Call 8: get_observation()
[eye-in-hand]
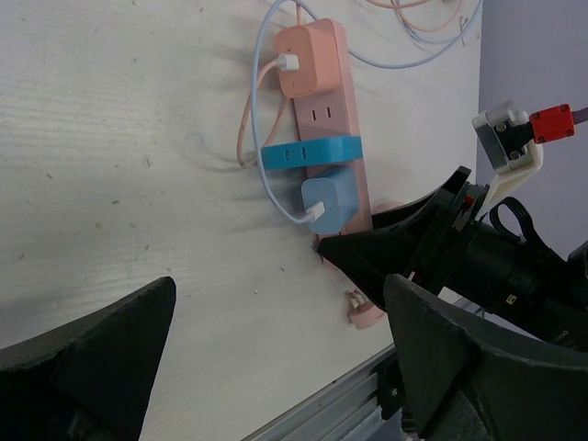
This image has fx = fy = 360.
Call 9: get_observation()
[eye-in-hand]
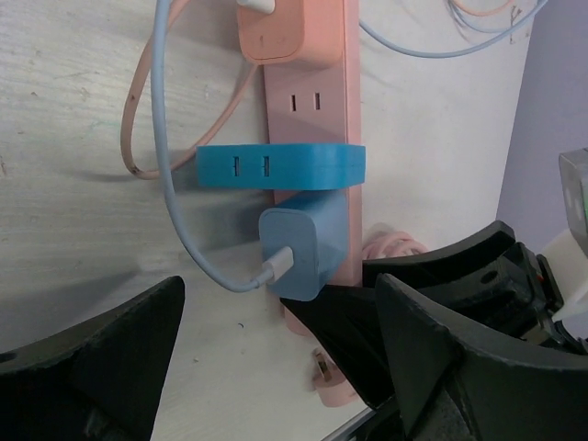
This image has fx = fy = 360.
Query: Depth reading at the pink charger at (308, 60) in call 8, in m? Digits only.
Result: 0.243
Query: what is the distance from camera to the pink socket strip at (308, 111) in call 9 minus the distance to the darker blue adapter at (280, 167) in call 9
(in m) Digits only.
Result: 0.043
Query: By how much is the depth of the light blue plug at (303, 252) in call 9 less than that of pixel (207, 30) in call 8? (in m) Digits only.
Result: 0.081
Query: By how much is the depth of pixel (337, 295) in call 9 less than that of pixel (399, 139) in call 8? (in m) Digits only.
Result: 0.237
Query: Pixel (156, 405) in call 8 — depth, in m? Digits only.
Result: 0.221
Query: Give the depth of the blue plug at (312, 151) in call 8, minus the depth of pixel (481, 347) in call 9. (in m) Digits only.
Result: 0.175
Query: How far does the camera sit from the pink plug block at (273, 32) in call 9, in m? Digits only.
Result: 0.136
